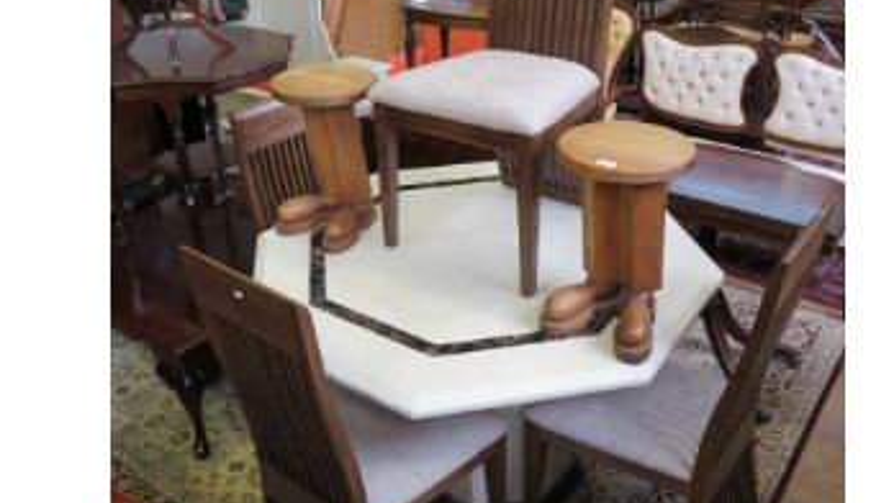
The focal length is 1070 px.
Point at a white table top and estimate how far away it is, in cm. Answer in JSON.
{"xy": [471, 298], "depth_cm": 267.6}
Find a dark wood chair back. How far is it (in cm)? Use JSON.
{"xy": [291, 452], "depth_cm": 232.0}
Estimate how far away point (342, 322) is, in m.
2.583
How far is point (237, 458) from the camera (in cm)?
313.2
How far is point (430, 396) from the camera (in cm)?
231.4
